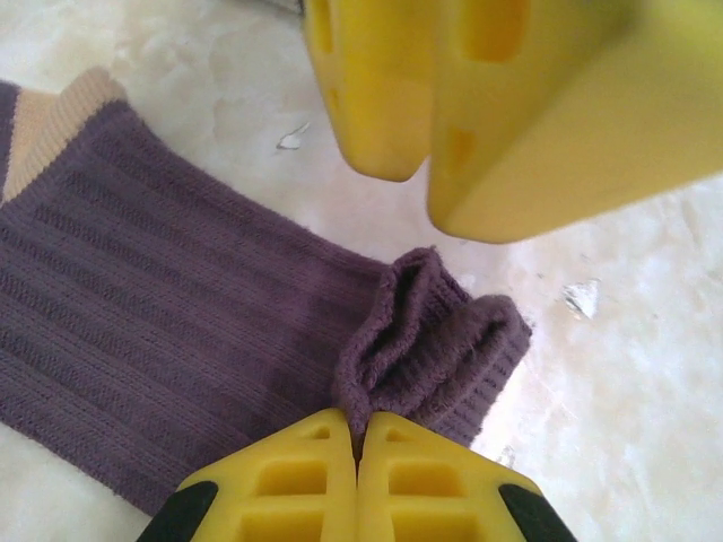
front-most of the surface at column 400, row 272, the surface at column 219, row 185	the surface at column 400, row 272
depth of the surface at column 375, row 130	86 millimeters
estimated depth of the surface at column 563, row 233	163 millimeters
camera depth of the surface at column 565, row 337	145 millimeters
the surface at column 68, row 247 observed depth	124 millimeters
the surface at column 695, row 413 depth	142 millimeters
